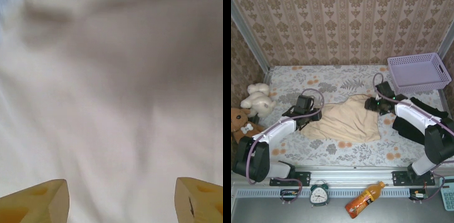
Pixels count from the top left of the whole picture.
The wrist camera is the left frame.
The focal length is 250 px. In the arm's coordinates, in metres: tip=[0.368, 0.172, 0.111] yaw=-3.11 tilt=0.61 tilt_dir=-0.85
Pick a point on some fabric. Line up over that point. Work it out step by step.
Fabric: pixel (122, 203)
Where the gripper would land: (174, 146)
Error right in the image ≈ -0.045 m
Error up in the image ≈ -0.051 m
Image right, in the arm's axes = (cos(yaw), sin(yaw)) = (cos(-3.11), sin(-3.11)) = (-1.000, -0.032)
Image up, in the arm's axes = (-sin(yaw), cos(yaw)) = (0.032, -1.000)
Move = error right × image right + error up × image up = -0.045 × (-1.000, -0.032) + (-0.051) × (0.032, -1.000) = (0.043, 0.052) m
New position = tip + move = (0.368, 0.172) + (0.043, 0.052) = (0.411, 0.224) m
Length of the move = √(0.043² + 0.052²) = 0.067 m
Lined up to begin with (within 0.02 m)? 0.067 ≥ 0.02, so no
